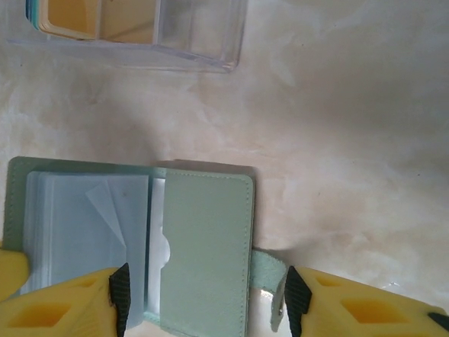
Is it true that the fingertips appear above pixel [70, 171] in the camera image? No.
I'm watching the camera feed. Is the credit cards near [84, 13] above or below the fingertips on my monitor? In the photo, the credit cards near [84, 13] is above the fingertips.
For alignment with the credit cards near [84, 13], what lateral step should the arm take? Looks like 58 millimeters left.
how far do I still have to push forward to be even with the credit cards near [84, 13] The credit cards near [84, 13]: 92 millimeters.
